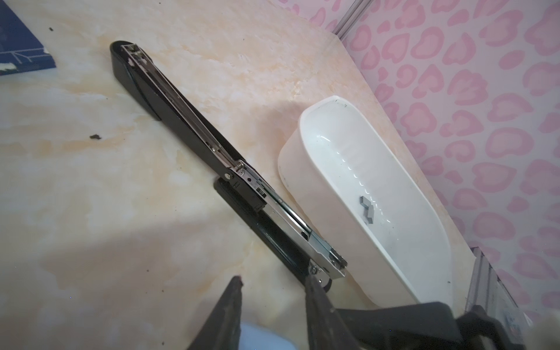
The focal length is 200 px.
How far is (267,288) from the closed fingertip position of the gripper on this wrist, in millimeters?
90

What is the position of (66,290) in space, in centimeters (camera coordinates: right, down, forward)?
(-11.8, 6.2, 11.2)

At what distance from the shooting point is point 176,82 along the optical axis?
216 mm

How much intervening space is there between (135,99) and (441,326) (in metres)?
0.278

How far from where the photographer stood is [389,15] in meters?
0.583

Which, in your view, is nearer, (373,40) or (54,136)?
(54,136)

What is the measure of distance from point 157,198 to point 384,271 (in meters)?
0.207

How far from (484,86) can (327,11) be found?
0.454m

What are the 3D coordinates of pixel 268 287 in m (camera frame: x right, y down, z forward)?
(-0.003, 0.094, 0.174)

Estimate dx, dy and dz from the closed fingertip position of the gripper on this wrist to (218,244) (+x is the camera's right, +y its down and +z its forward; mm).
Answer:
(-45, 5, 73)

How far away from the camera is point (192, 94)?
221 millimetres

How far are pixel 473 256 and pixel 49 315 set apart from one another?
2.329ft

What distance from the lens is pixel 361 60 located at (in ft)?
2.169

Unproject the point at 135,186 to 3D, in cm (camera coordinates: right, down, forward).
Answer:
(-10.7, 0.9, 15.3)

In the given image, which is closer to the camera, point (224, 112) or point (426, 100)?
point (224, 112)

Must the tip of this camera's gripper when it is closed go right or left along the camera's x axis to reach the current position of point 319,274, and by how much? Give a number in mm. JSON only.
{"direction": "right", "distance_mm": 48}

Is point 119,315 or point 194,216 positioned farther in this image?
point 194,216

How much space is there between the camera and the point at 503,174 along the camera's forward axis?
46.8 centimetres

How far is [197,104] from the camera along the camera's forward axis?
218 millimetres

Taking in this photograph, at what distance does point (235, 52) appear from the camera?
0.301 meters

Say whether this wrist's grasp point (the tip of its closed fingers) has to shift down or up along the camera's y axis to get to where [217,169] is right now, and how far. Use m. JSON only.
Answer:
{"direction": "up", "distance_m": 0.055}

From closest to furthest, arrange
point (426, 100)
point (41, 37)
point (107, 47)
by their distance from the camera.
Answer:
1. point (41, 37)
2. point (107, 47)
3. point (426, 100)

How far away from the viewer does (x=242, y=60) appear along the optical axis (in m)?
0.302

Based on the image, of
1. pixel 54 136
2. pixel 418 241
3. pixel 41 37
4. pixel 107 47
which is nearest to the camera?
pixel 54 136

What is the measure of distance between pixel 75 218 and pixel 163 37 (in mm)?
210

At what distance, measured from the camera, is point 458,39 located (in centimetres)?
48.8

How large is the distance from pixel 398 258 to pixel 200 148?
12.20 inches
